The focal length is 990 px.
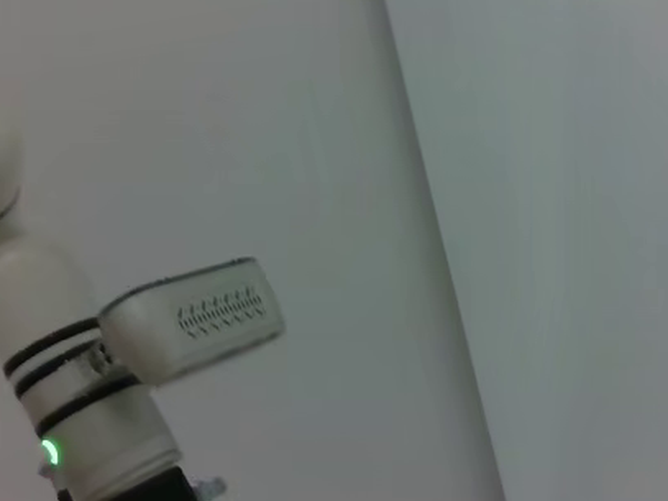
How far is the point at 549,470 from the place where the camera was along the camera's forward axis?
81.1cm

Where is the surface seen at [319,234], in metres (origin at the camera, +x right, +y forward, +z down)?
(-0.013, 0.868, -0.014)

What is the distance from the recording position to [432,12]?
816 millimetres

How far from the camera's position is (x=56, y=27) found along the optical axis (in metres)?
0.782

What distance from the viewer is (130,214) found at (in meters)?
0.799

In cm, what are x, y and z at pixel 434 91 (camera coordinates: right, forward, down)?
(8.5, 84.3, -13.6)

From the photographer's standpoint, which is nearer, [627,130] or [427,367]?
[627,130]

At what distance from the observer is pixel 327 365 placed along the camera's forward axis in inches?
34.07

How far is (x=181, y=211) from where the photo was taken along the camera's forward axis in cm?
81.6

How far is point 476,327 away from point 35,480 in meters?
0.377

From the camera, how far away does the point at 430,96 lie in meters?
0.851

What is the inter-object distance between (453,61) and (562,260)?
193mm

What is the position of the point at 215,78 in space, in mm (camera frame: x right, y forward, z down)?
(-97, 835, -143)

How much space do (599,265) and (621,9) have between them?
0.177 metres

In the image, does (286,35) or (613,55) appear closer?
(613,55)

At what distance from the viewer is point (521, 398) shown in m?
0.824

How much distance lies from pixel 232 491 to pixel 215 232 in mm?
214

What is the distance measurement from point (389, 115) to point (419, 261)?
0.136m

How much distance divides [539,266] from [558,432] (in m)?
0.139

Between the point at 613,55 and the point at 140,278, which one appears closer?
the point at 613,55

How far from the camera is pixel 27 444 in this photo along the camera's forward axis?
75.1 cm
